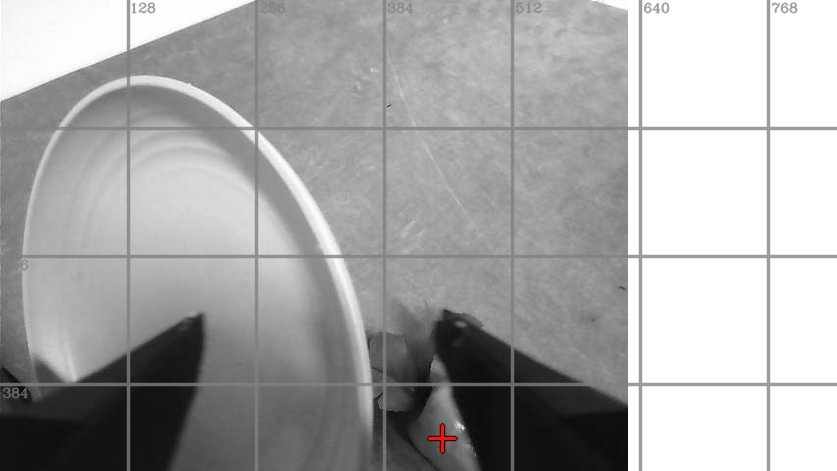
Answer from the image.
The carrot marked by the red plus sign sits 12 centimeters from the gripper's fingertips.
